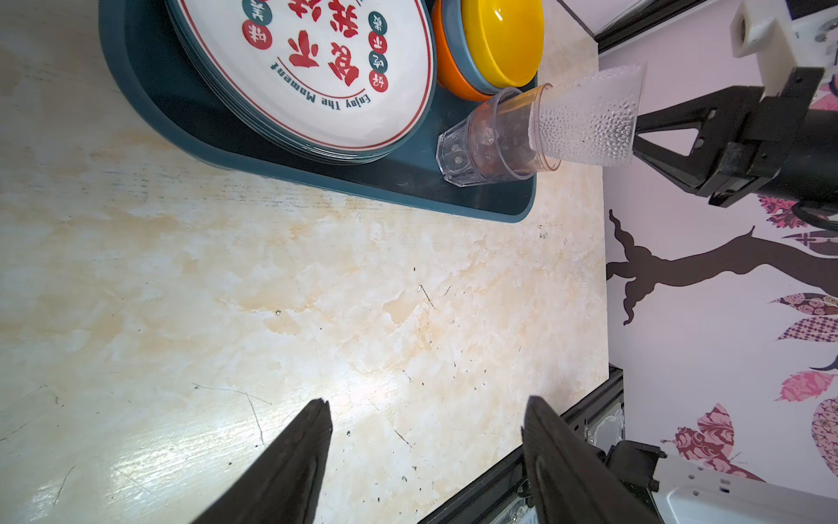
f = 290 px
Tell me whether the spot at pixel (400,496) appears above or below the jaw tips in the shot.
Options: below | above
below
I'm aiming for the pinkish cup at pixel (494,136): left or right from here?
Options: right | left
right
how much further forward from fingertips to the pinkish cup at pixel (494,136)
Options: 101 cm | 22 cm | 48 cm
22 cm
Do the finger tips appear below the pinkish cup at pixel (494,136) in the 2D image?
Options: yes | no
yes
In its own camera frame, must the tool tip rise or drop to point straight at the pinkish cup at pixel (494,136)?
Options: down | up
up
